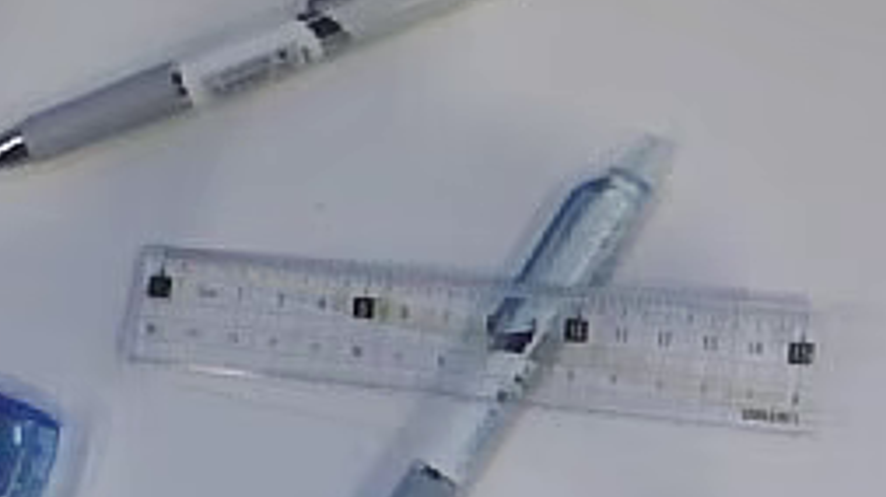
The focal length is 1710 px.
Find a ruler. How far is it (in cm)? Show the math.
Pixel: (698, 358)
Endpoints: (130, 299), (816, 367)
Span in pixels = sqrt((816 - 130)^2 + (367 - 299)^2) = 689 px
True span: about 16.1 cm
Depth = focal length * true span / span in pixels = 1710 * 16.1 / 689 = 40.0 cm
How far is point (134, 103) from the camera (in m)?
0.405
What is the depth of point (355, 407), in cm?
39.9
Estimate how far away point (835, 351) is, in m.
0.396
